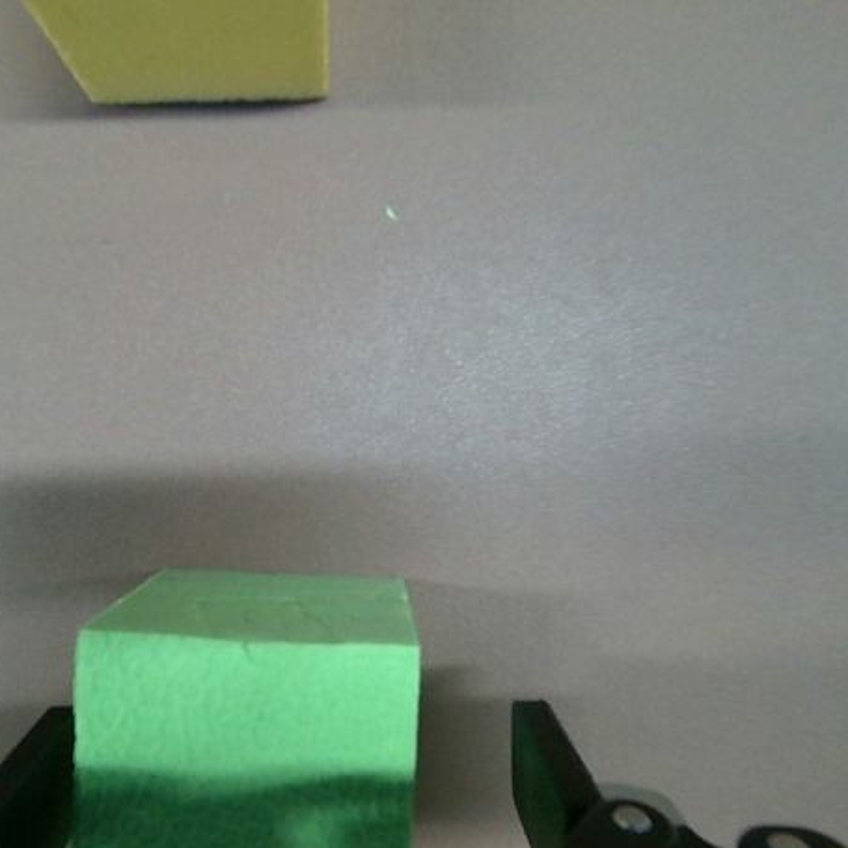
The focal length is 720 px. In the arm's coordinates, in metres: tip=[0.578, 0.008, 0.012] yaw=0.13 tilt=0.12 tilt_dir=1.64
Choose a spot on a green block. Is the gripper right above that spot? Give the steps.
Green block: at (246, 718)
Going straight down, the gripper lands at: (301, 712)
Error right in the image ≈ -0.007 m
Error up in the image ≈ 0.014 m
Image right, in the arm's axes = (cos(yaw), sin(yaw)) = (cos(0.13), sin(0.13)) = (0.992, 0.130)
Image up, in the arm's axes = (-sin(yaw), cos(yaw)) = (-0.130, 0.992)
Move = error right · image right + error up · image up = -0.007 · (0.992, 0.130) + 0.014 · (-0.130, 0.992) = (-0.009, 0.013) m
Target = tip + move = (0.578, 0.008) + (-0.009, 0.013) = (0.569, 0.021) m
Length of the move = √((-0.009)² + 0.013²) = 0.016 m
Lined up (within 0.02 m)? 0.016 < 0.02, so yes
